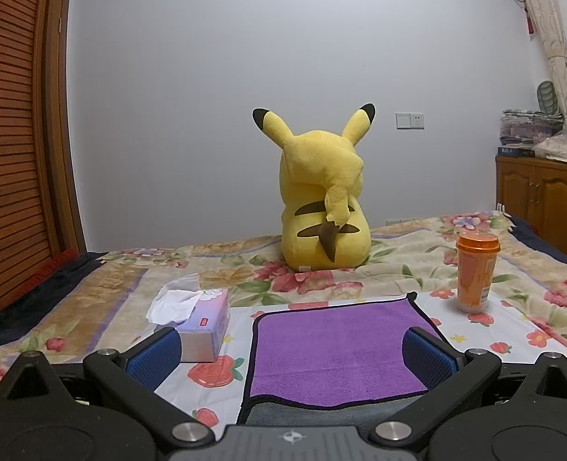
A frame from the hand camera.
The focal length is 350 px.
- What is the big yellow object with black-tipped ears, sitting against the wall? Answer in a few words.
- A Pikachu plush toy
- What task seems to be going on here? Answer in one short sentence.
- The gripper seems to be about to handle or fold the cloth laid out in front of it.
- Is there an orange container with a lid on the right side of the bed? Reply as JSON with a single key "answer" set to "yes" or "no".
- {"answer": "yes"}
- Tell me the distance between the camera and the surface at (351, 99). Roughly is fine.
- 6 feet
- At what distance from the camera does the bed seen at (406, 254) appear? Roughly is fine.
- 3 feet
